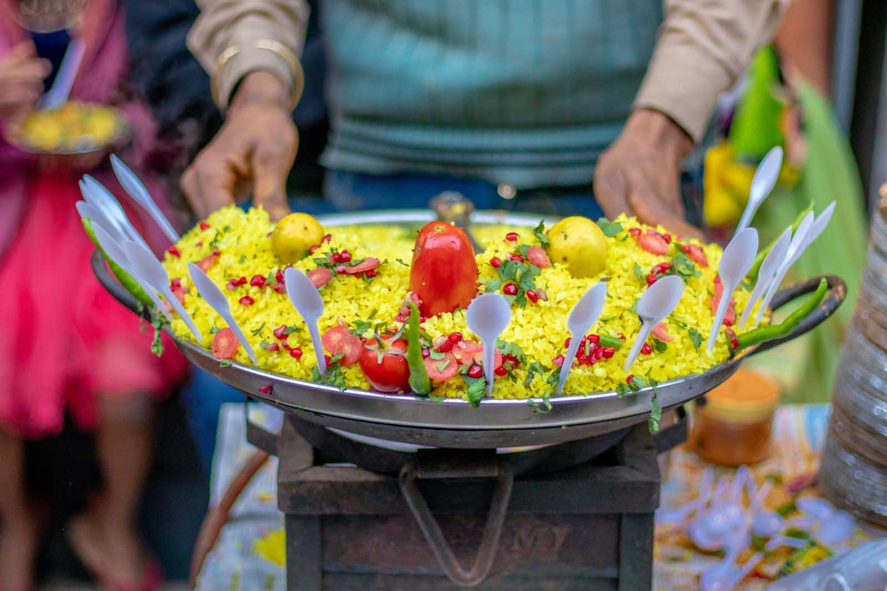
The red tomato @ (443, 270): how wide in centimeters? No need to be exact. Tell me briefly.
The real width of the red tomato @ (443, 270) is roughly 5 cm.

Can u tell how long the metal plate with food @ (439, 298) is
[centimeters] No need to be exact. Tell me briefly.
Measured along its longest side, the metal plate with food @ (439, 298) is about 56 cm.

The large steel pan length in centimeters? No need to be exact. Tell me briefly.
The object referred to as the large steel pan is roughly 52 cm long.

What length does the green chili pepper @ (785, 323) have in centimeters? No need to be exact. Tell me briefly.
The estimate for the length of the green chili pepper @ (785, 323) is 8 cm.

